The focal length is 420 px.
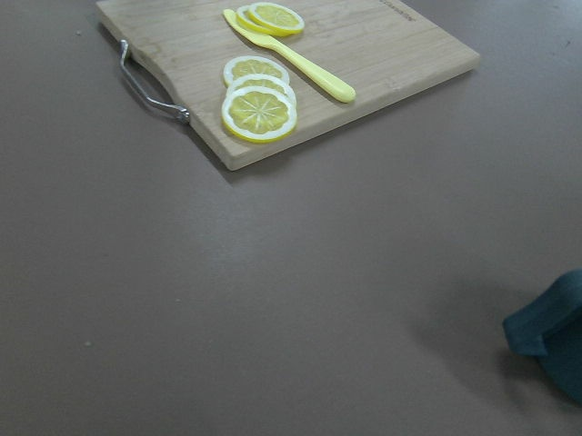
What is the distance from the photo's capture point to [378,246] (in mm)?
299

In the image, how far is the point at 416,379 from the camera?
0.245 m

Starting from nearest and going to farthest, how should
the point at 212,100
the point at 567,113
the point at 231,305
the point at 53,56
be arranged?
the point at 231,305 < the point at 212,100 < the point at 53,56 < the point at 567,113

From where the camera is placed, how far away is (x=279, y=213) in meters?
0.302

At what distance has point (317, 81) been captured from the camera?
368 mm

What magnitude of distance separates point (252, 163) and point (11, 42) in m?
0.249

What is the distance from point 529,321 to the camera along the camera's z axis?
0.241 m

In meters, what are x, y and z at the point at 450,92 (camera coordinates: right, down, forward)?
(0.164, -0.133, 0.436)

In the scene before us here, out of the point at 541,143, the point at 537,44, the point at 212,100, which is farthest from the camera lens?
the point at 537,44

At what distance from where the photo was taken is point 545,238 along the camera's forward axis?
33.1cm

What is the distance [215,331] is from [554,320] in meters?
0.187

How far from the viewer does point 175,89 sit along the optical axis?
0.343 metres

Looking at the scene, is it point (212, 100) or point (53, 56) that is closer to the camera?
point (212, 100)

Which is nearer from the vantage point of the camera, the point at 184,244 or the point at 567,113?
the point at 184,244

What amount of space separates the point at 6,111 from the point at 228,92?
0.168 meters

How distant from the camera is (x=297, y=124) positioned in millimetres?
337

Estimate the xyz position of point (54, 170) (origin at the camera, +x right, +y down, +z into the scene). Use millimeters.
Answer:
(-165, -35, 294)

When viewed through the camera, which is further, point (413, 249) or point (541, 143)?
point (541, 143)

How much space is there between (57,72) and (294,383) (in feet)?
1.043

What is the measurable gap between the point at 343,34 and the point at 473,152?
18.0 cm

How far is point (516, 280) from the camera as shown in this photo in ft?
0.988

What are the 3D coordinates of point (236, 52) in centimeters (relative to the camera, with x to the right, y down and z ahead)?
(-5.0, -15.4, 38.7)

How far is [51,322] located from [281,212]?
0.514 feet
